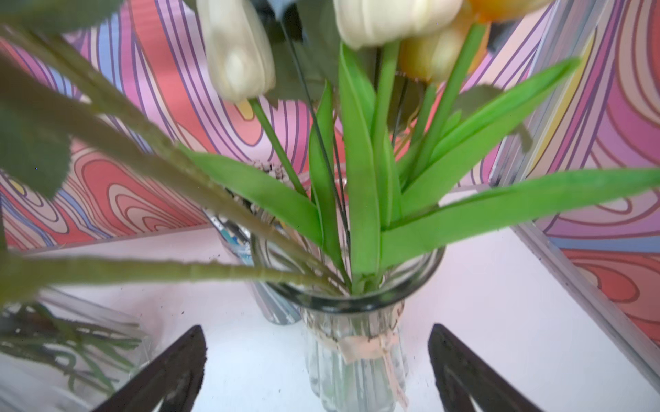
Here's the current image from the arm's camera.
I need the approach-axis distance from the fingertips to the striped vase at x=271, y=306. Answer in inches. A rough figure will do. 5 inches
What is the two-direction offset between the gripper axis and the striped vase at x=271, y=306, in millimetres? left 60 millimetres and down 139 millimetres
